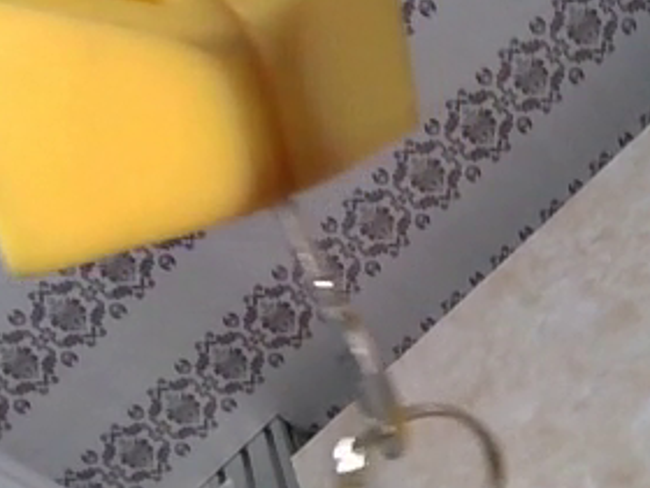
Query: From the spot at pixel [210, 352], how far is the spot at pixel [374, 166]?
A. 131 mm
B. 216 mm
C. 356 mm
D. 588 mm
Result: B.
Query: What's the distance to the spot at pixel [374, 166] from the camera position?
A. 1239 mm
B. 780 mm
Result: B.
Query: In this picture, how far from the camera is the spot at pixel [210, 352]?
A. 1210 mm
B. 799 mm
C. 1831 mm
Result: B.
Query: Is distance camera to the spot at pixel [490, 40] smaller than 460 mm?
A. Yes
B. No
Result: B.
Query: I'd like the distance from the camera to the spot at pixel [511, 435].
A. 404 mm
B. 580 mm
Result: B.
